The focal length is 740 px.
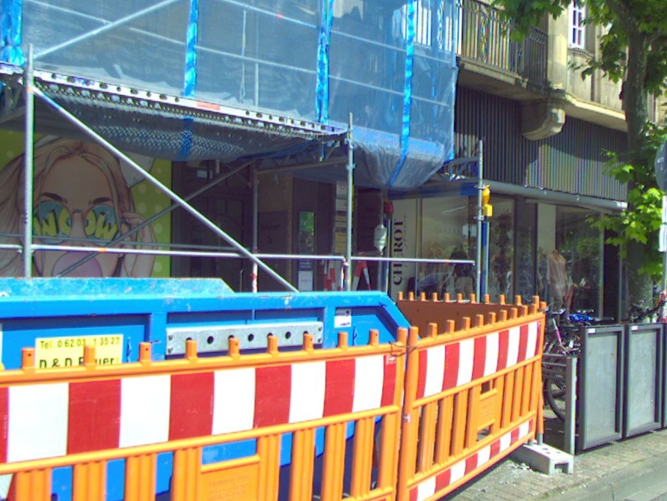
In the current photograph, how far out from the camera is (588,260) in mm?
16702

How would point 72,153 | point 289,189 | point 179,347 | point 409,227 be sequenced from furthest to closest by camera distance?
1. point 409,227
2. point 289,189
3. point 72,153
4. point 179,347

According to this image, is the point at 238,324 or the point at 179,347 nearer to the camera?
the point at 179,347

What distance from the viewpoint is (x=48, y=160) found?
7.70 meters

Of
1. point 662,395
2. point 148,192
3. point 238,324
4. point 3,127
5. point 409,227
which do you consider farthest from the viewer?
point 409,227

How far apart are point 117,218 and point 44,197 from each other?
2.79 feet

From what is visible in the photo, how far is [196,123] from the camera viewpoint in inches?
252

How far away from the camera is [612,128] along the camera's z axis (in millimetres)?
15519

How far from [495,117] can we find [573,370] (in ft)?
25.0

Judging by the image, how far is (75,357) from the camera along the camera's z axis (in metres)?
3.20

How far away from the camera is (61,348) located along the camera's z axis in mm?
3168

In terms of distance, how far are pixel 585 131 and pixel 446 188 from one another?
690cm

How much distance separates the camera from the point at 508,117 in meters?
13.0

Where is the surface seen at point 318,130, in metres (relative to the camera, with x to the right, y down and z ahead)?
(-0.14, -1.07, 6.92)

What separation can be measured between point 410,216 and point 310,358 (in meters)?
8.83

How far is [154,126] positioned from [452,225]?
315 inches

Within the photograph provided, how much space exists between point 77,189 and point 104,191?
316 millimetres

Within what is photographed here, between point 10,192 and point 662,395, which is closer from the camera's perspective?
point 662,395

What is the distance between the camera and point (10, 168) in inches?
293

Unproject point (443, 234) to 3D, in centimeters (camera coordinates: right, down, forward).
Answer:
(191, -25, 1314)

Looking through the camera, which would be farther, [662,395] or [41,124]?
[662,395]

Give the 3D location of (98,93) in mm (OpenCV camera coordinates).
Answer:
(-1821, -1162, 5699)

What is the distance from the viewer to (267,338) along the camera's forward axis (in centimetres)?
389
